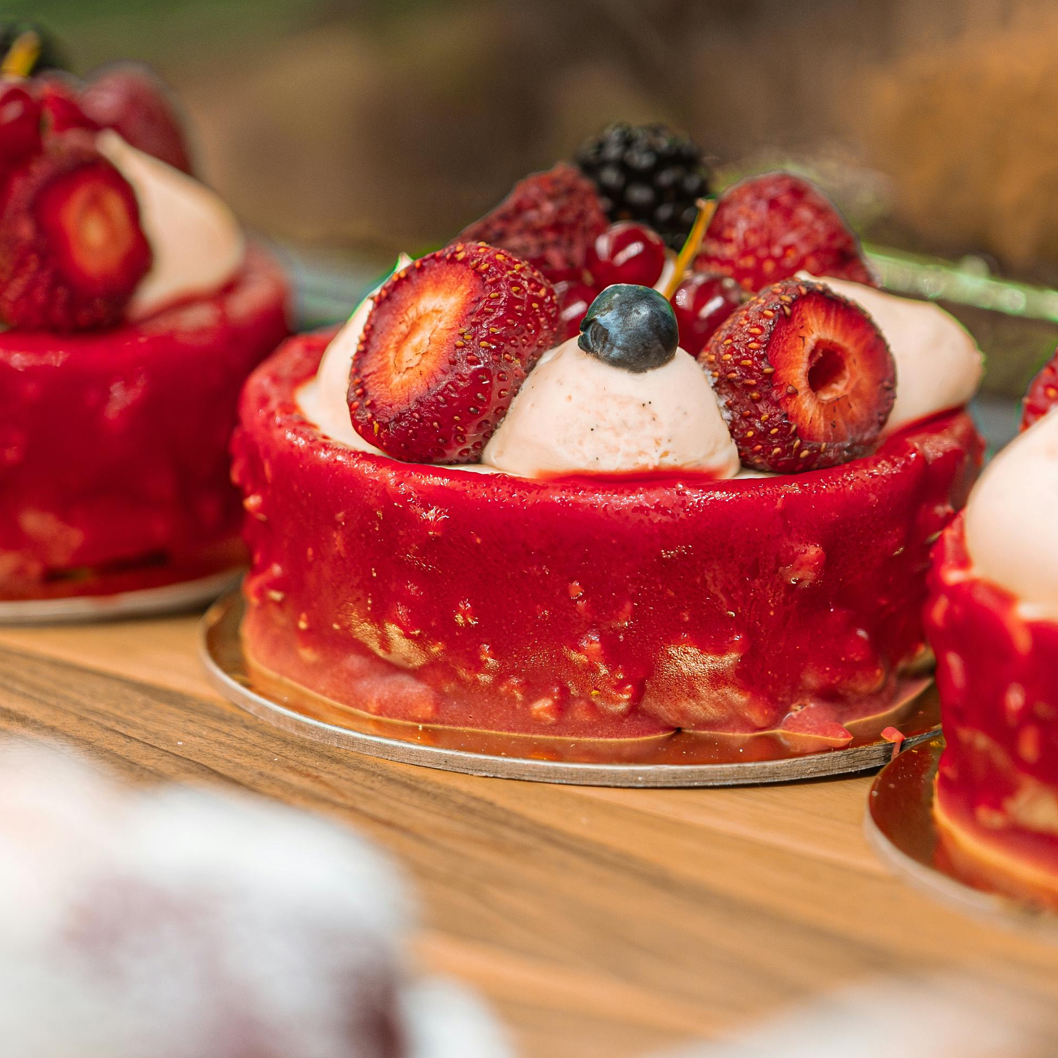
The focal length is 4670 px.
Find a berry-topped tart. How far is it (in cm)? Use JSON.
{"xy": [609, 474], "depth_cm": 54.6}
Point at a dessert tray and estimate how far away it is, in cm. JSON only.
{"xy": [559, 757], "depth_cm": 53.5}
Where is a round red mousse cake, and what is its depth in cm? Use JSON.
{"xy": [585, 582], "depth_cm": 54.6}
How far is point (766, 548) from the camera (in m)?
0.548
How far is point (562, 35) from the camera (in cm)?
72.8
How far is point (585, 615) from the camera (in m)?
0.547
